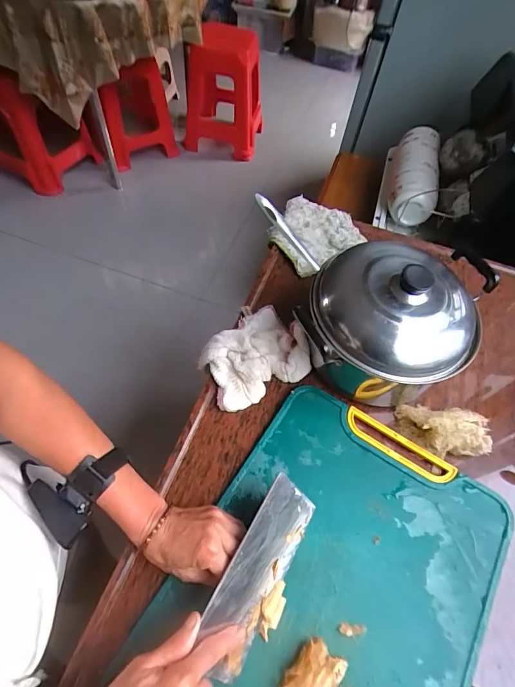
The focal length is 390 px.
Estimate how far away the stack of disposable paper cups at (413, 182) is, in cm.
108.4
